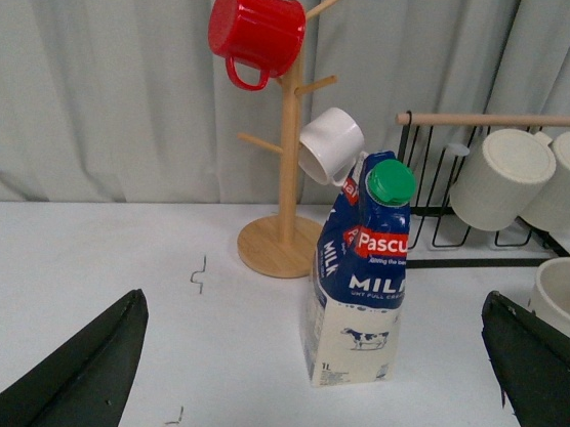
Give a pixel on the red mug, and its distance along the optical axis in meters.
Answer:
(254, 23), 0.348 meters

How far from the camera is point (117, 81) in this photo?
48.7 cm

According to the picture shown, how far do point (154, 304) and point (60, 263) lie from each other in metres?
0.151

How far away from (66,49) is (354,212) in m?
0.398

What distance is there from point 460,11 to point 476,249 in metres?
0.297

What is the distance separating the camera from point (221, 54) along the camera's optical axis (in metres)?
0.365

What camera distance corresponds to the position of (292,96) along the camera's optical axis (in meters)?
0.423

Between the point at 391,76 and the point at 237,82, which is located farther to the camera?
the point at 391,76

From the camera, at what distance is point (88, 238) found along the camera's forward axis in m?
0.551

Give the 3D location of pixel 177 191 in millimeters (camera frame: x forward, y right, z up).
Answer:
(610, -161, 32)

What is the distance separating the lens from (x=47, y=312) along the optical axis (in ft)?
1.421

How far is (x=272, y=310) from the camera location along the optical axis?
45.0 cm

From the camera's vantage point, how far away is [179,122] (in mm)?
531

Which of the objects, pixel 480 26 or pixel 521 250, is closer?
pixel 480 26

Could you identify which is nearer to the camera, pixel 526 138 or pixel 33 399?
pixel 33 399

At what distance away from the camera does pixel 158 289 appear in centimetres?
47.1

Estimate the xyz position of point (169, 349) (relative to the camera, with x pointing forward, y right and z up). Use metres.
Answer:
(0.398, -0.113, -0.134)

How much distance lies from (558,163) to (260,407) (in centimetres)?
39.1
